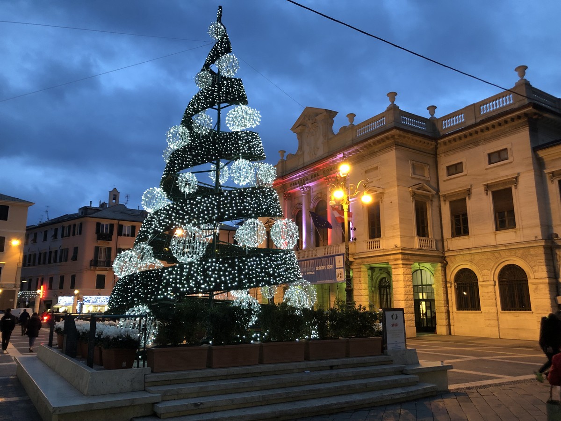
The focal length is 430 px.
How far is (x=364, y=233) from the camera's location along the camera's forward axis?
26.4 meters

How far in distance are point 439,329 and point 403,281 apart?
3.89 meters

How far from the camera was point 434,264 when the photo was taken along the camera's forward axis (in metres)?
25.3

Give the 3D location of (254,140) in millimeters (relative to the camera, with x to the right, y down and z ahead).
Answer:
(-771, -2040, 12586)

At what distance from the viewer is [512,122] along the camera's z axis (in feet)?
72.8

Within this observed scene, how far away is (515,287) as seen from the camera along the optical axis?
21.6 m

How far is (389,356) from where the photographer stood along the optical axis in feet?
30.3

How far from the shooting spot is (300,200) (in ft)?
109

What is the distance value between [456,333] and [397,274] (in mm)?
4805

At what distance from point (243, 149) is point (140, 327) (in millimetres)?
6612

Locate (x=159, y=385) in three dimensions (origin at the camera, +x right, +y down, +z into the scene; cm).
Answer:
(-186, 268, 662)

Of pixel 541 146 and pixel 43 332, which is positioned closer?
pixel 541 146

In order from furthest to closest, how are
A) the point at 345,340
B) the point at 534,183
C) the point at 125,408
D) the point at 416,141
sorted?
1. the point at 416,141
2. the point at 534,183
3. the point at 345,340
4. the point at 125,408

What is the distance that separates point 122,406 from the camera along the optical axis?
19.5ft

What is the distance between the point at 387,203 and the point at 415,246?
9.56 ft

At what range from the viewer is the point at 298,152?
1329 inches

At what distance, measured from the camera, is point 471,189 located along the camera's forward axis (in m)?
24.1

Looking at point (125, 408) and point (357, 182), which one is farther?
point (357, 182)

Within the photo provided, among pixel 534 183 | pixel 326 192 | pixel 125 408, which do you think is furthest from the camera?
pixel 326 192

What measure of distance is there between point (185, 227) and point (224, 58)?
5.52 m

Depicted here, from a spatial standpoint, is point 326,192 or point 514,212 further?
point 326,192

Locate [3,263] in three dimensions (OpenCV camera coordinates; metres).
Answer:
(-24.93, 4.74, 38.88)

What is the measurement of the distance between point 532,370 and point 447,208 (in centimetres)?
1489
